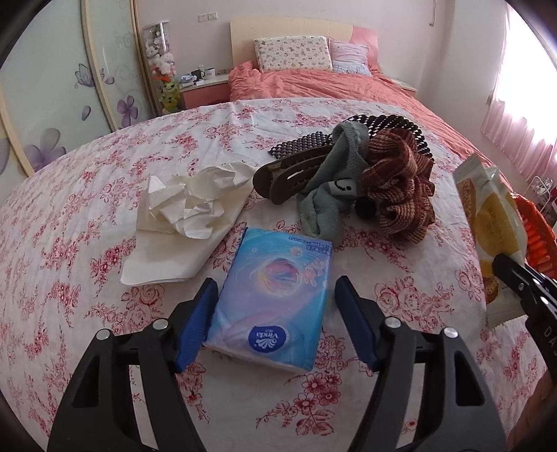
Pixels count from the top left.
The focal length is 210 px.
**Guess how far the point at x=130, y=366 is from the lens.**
~0.086 m

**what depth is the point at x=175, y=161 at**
~0.208 m

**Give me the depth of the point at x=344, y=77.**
~1.400 m

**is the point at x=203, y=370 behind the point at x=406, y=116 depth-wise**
no

